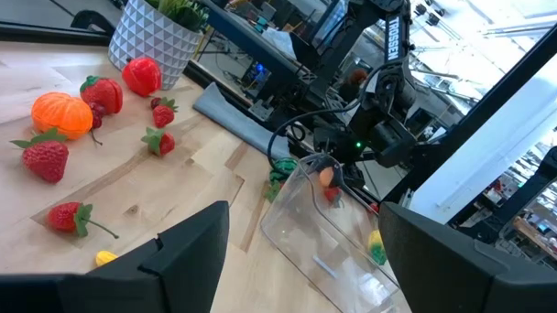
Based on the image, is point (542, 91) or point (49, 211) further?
point (542, 91)

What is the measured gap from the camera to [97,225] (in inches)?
8.67

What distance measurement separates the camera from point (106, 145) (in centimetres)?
28.9

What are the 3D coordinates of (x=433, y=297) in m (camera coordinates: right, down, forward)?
(0.040, 0.036, 0.074)

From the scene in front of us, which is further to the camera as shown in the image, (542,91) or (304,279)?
(542,91)

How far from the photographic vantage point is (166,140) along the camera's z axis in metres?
0.333

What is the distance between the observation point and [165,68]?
1.599ft

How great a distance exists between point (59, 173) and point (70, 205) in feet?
0.111

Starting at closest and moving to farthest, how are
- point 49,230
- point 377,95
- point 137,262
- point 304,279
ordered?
1. point 137,262
2. point 49,230
3. point 304,279
4. point 377,95

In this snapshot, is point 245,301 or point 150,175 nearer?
point 245,301

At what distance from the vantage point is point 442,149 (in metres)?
0.720

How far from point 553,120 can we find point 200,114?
2.670m

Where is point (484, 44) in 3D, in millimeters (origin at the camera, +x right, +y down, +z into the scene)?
(2507, -1368, 3606)

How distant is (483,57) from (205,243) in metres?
4.547

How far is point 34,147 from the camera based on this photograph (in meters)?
0.224

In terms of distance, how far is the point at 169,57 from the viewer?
19.11 inches

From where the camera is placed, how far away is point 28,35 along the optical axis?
354 millimetres

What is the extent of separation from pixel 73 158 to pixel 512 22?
14.924ft

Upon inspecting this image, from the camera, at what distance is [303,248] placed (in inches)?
13.28

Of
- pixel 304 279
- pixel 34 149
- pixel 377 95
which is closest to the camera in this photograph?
pixel 34 149

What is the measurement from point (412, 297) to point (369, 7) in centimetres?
62.4

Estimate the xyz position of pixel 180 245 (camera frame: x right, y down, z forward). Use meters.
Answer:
(-0.023, 0.021, 0.069)

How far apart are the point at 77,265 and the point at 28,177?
0.083 metres
